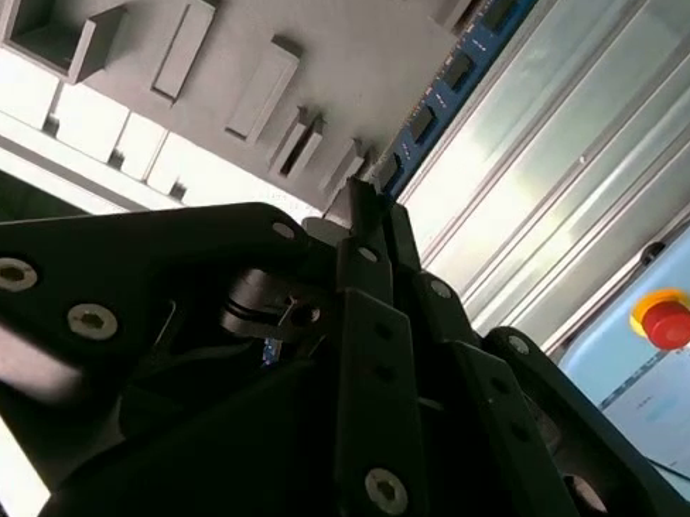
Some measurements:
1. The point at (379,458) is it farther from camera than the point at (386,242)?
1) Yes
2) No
2
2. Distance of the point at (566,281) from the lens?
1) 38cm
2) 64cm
1
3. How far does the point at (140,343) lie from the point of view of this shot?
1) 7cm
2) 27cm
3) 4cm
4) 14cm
1
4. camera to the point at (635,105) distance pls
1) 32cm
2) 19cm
1
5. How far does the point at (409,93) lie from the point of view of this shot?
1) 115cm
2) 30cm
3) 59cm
2
